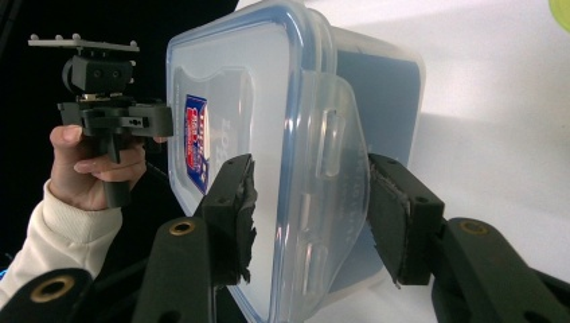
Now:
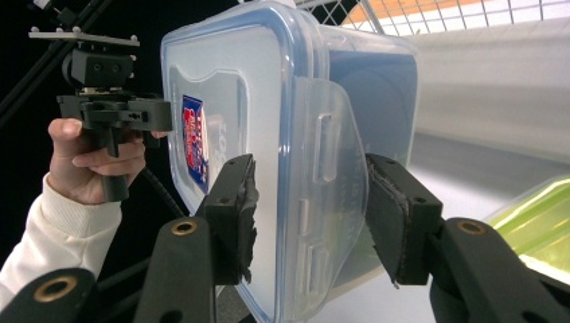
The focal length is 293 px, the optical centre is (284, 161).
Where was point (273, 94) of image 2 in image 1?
moved
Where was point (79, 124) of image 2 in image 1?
moved
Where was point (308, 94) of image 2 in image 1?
moved
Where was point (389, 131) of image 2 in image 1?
moved
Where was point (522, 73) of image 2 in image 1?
out of view
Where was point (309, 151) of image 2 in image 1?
moved
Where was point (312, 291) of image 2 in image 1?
moved
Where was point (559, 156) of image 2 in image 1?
out of view
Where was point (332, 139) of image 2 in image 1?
moved
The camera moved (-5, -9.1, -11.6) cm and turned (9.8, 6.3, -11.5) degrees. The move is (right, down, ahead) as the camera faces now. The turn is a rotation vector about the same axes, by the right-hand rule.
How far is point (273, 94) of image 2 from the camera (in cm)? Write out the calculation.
In image 1: it moved, so can't triangulate
Estimated depth ≈ 9.0 cm
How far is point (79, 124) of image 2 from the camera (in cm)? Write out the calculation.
In image 1: it moved, so can't triangulate
Estimated depth ≈ 25.4 cm
